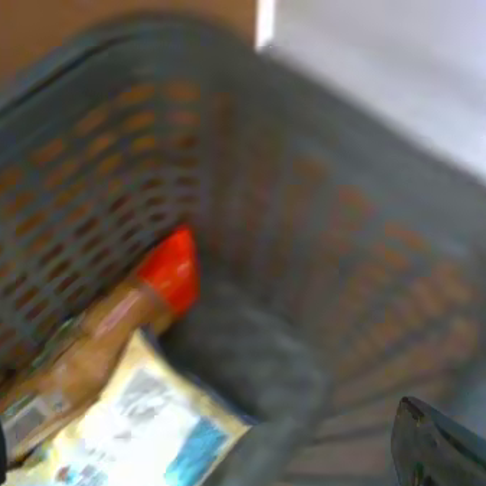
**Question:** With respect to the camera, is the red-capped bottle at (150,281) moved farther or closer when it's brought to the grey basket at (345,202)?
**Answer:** closer

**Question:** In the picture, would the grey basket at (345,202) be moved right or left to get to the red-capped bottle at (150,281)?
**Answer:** left

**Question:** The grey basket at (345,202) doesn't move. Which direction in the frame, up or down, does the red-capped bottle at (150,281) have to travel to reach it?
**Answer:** up

